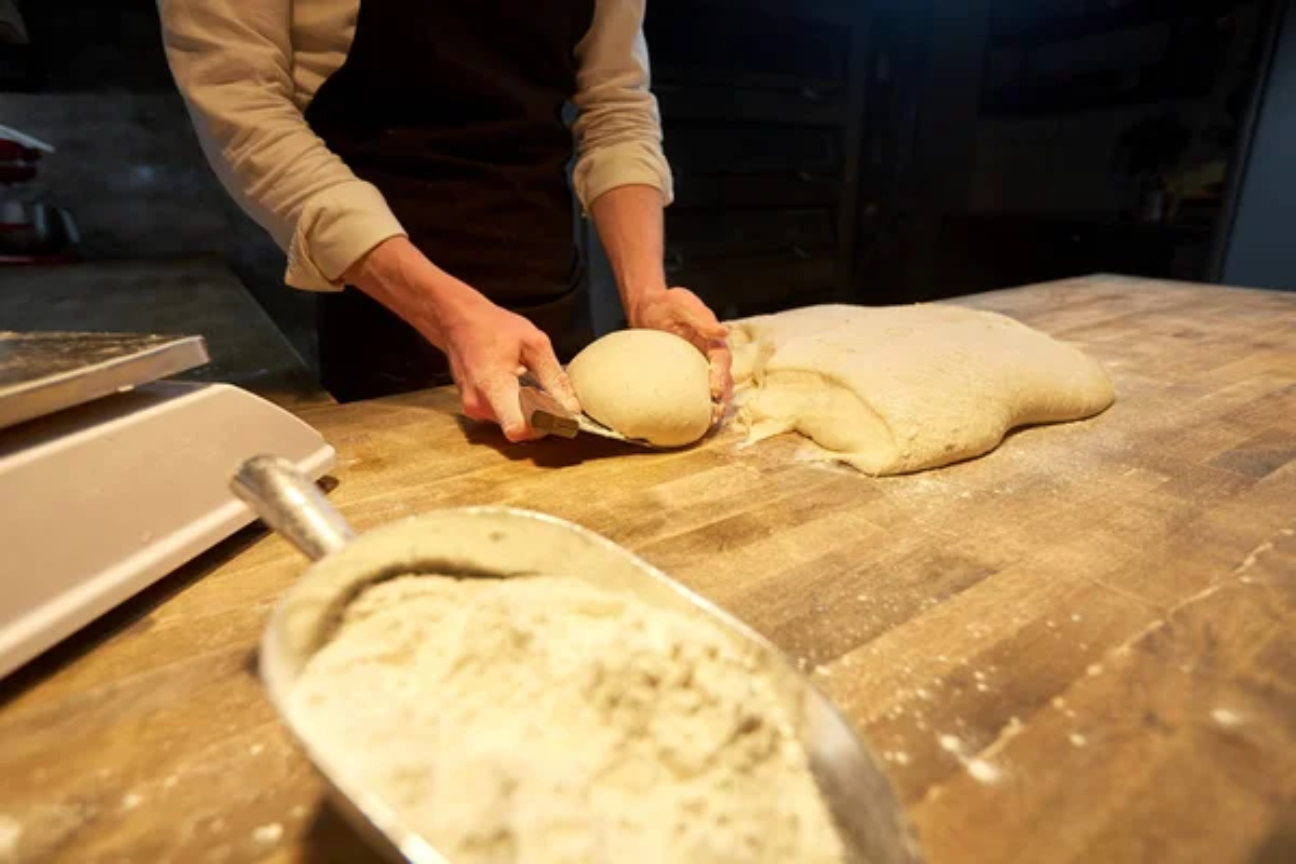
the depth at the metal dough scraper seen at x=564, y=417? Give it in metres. 0.730 metres
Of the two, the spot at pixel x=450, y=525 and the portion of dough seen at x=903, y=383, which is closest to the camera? the spot at pixel x=450, y=525
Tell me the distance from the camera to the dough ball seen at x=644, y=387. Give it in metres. 0.777 metres
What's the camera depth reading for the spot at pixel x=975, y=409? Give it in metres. 0.795 metres
